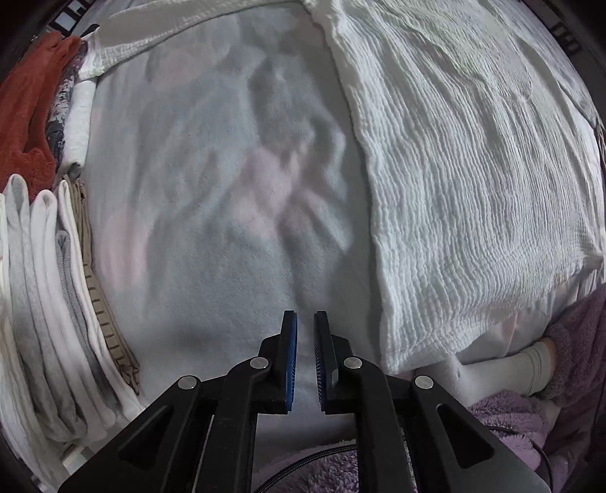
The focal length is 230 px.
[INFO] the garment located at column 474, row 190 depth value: 6.4 in
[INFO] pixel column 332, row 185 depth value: 6.5 in
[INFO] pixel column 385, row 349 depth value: 6.7 in
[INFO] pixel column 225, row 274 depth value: 6.8 in
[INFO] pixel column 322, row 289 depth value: 6.8 in
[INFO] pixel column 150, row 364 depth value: 7.1 in
